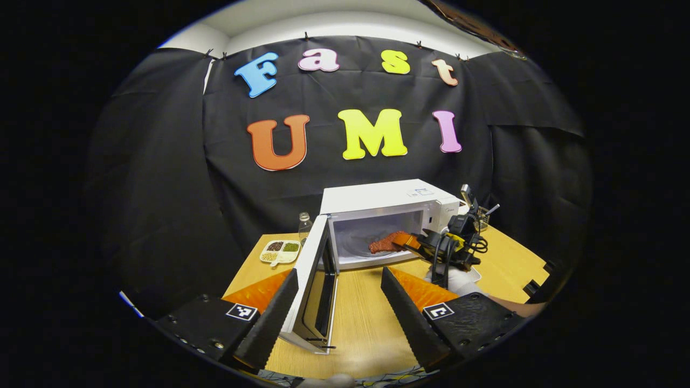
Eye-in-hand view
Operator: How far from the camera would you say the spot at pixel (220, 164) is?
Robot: I'd say 67.3 centimeters.
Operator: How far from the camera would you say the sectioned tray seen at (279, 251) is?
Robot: I'd say 59.9 centimeters.
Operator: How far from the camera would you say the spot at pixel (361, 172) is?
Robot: I'd say 83.0 centimeters.
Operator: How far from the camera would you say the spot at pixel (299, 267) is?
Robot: I'd say 22.3 centimeters.
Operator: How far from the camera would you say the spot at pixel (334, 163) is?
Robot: I'd say 80.1 centimeters.
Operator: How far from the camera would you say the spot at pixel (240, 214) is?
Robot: I'd say 76.3 centimeters.
